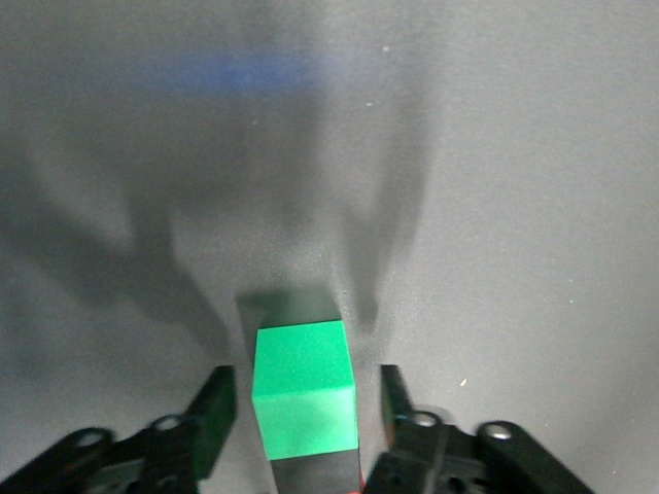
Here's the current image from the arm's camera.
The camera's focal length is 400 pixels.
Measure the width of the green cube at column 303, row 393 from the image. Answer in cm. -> Roughly 3.4 centimeters.
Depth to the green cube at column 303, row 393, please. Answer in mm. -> Roughly 134 millimeters.
